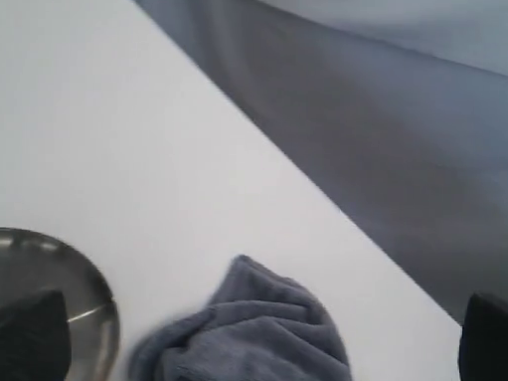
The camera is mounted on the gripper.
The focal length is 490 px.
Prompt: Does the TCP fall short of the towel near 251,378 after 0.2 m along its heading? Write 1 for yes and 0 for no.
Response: 1

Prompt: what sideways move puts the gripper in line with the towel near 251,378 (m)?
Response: My estimate is 0.006 m left.

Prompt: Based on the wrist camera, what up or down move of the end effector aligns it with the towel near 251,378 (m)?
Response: Roughly 0.244 m down.

